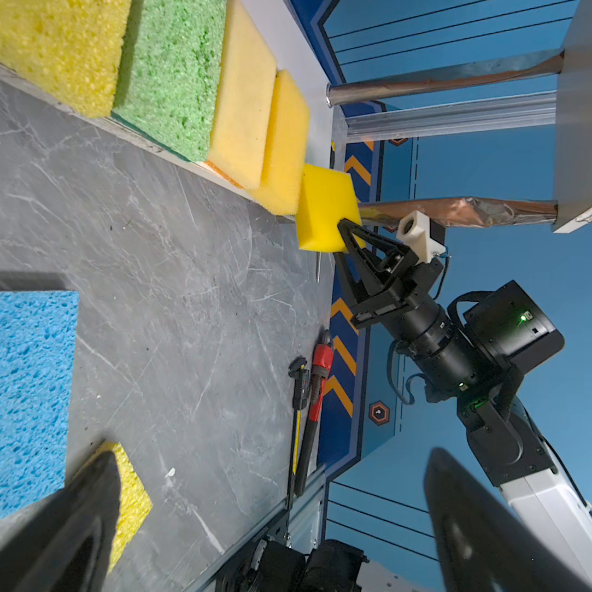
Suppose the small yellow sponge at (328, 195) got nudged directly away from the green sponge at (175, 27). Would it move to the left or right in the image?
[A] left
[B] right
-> [B] right
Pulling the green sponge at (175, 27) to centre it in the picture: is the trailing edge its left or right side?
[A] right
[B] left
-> [B] left
